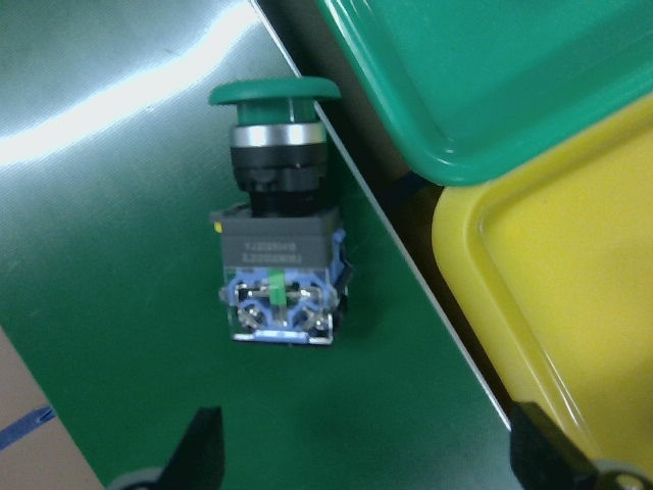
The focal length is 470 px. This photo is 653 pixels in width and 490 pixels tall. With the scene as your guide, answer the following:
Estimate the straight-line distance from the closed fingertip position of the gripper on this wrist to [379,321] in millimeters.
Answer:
32

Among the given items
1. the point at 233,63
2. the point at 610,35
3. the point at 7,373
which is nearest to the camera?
the point at 233,63

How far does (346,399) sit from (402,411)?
2.1 centimetres

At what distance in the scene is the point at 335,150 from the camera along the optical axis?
163 millimetres

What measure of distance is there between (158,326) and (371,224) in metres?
0.089

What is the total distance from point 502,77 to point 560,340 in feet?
0.409

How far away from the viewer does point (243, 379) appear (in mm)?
177

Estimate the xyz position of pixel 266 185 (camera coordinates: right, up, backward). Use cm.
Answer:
(-1.7, 1.6, -13.0)

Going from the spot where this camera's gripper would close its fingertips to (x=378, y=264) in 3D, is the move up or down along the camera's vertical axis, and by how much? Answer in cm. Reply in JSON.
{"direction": "up", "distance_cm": 5.1}

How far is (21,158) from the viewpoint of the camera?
17.8cm

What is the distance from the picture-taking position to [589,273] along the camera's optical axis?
21.9 centimetres

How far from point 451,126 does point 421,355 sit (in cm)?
10.5

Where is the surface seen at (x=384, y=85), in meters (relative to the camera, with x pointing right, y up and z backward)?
(0.023, 0.065, -0.193)

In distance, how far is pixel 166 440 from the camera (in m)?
0.184

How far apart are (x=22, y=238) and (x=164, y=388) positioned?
0.079m

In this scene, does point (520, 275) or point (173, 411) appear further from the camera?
point (520, 275)

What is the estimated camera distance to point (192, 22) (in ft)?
0.539

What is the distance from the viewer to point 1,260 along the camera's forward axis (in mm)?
183

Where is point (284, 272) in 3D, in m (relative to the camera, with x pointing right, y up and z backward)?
(-0.013, -0.008, -0.134)

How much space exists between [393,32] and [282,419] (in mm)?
171

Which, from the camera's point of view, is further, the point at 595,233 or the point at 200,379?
the point at 595,233

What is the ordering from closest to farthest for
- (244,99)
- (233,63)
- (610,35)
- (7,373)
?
(244,99), (233,63), (610,35), (7,373)

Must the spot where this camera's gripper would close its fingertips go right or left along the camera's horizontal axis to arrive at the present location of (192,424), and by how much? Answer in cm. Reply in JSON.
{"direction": "left", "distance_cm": 5.0}

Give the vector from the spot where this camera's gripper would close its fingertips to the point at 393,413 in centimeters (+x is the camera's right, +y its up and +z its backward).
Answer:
(1.2, -0.4, -1.2)

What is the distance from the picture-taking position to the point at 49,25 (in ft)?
0.562

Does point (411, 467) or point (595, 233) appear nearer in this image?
point (411, 467)

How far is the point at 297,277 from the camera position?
133mm
